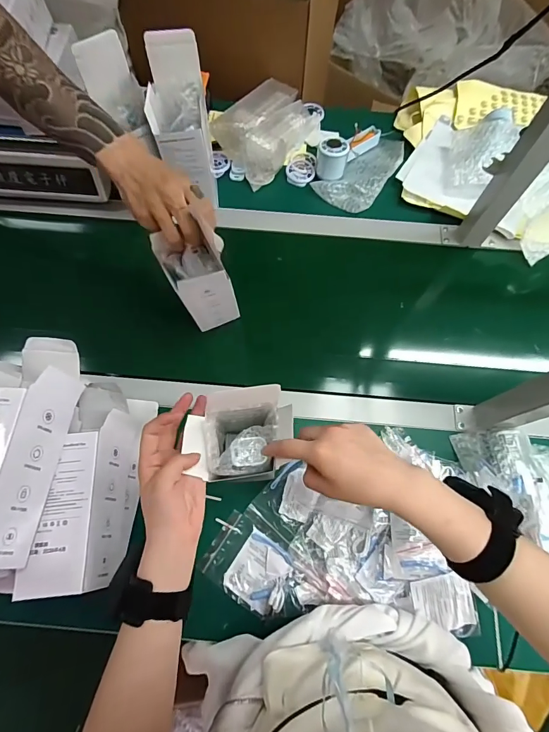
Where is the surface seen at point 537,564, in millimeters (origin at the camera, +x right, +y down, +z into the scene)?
(215, 163, 305)

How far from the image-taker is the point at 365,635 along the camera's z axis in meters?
0.408

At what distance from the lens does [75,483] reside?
40.5 centimetres

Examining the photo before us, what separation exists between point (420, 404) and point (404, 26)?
4.447ft

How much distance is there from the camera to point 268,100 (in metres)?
0.743

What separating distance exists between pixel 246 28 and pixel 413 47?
0.738 metres

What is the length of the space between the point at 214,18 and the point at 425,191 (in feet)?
1.917

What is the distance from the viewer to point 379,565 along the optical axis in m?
0.479

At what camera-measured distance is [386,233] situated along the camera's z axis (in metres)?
0.716

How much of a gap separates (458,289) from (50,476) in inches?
44.03

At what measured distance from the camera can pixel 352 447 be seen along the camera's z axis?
0.343 m

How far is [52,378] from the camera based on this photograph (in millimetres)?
403

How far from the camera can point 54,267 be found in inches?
36.70

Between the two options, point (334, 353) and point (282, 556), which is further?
point (334, 353)

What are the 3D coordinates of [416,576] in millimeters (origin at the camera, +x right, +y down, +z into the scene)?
(179, 266, 469)

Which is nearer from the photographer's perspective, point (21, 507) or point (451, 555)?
point (451, 555)

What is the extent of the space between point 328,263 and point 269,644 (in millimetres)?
644

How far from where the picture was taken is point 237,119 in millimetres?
715

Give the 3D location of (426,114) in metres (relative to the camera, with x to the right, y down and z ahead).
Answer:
(0.308, -0.508, 0.753)

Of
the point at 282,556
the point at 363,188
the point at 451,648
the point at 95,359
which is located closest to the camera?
the point at 451,648

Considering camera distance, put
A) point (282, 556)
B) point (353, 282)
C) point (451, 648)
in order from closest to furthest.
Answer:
point (451, 648) → point (282, 556) → point (353, 282)

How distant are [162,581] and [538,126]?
688 millimetres

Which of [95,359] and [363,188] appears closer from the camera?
[363,188]
